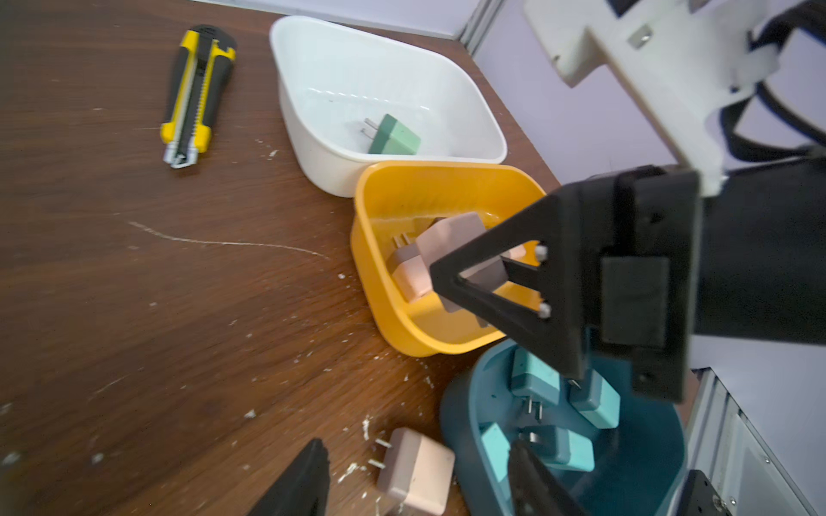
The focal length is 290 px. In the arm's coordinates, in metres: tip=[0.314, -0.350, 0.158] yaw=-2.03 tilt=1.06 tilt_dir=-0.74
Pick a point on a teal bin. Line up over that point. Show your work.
Teal bin: at (638, 474)
Where the gripper would land: (325, 453)
Offset right in the picture ≈ 0.286 m
Offset up in the picture ≈ -0.015 m
Picture right, in the arm's axes = (cos(yaw), sin(yaw)) = (cos(-2.03), sin(-2.03)) = (-0.443, -0.896)
Picture up, in the arm's axes = (-sin(yaw), cos(yaw)) = (0.896, -0.443)
Move = offset right * picture right + offset up * picture up = 0.286 * (-0.443, -0.896) + (-0.015) * (0.896, -0.443) = (-0.140, -0.250) m
Target = tip + move = (0.314, -0.350) + (-0.140, -0.250) = (0.174, -0.600) m
Length of the move = sqrt((-0.140)^2 + (-0.250)^2) = 0.287 m
Already lined up (within 0.02 m)? 0.287 >= 0.02, so no
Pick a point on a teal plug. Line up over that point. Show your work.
Teal plug: at (394, 138)
Where the gripper would land: (325, 453)
Offset right in the picture ≈ 0.021 m
Offset up in the picture ≈ 0.271 m
Picture right, in the arm's axes = (cos(yaw), sin(yaw)) = (cos(-2.03), sin(-2.03)) = (-0.443, -0.896)
Picture up, in the arm's axes = (-sin(yaw), cos(yaw)) = (0.896, -0.443)
Move = offset right * picture right + offset up * picture up = 0.021 * (-0.443, -0.896) + 0.271 * (0.896, -0.443) = (0.234, -0.139) m
Target = tip + move = (0.314, -0.350) + (0.234, -0.139) = (0.548, -0.489) m
Length of the move = sqrt(0.234^2 + (-0.139)^2) = 0.272 m
Already lined up (within 0.02 m)? 0.272 >= 0.02, so no
